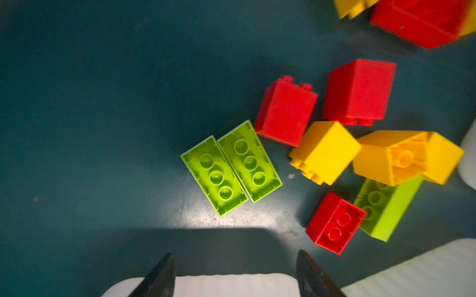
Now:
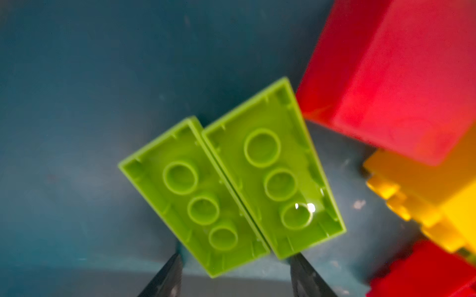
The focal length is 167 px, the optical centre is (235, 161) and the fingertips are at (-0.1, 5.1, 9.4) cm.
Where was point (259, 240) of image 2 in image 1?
[243, 193]
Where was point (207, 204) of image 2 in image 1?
[218, 174]
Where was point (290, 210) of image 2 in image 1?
[256, 176]
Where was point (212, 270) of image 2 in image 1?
[220, 213]
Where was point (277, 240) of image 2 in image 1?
[252, 193]
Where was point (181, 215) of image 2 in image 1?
[205, 181]
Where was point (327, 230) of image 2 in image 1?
[274, 186]
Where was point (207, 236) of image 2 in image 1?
[217, 193]
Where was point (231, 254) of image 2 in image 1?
[230, 205]
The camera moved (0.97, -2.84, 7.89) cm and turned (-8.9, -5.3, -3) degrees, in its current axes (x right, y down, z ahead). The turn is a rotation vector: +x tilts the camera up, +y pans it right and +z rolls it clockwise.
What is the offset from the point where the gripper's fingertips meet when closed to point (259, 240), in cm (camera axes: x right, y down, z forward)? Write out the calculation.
Match in image 1: (243, 193)
Lens distortion: small
Without the rotation = (243, 193) rotated by (8.9, 5.3, 3) degrees = (257, 168)
Disparity in y = 168 - 240 = -72 px
Pixels from centre = 168 - 161 = 7 px
Depth = (focal length × move down - pixels from centre × move ahead) / disparity = (167 × (-2.84) - 7 × 7.89) / (-72) = (-474.28 - 55.23) / (-72) = -529.51 / (-72) = 7.4 cm
Right of the camera ≈ 1.1 cm
Down from the camera ≈ 3.2 cm
Offset = (right, down, depth) - fingertips = (1.1, 3.2, 7.4) - (-0.1, 5.1, 9.4) = (1.2, -1.9, -2.0) cm
Would closing now pinch that exact spot? no
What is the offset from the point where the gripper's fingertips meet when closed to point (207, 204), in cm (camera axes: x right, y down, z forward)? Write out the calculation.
Match in image 1: (218, 174)
Lens distortion: small
Without the rotation = (218, 174) rotated by (8.9, 5.3, 3) degrees = (234, 148)
Disparity in y = 148 - 204 = -56 px
Pixels from centre = 148 - 161 = -13 px
Depth = (focal length × move down - pixels from centre × move ahead) / disparity = (167 × (-2.84) - (-13) × 7.89) / (-56) = (-474.28 - (-102.57)) / (-56) = -371.71 / (-56) = 6.6 cm
Right of the camera = (x - centre x) × depth / focal length = (207 - 235) × 6.6 / 167 = -1.1 cm
Down from the camera = (y - centre y) × depth / focal length = (204 - 161) × 6.6 / 167 = 1.7 cm
Offset = (right, down, depth) - fingertips = (-1.1, 1.7, 6.6) - (-0.1, 5.1, 9.4) = (-1.0, -3.4, -2.8) cm
Would closing now pinch that exact spot? no
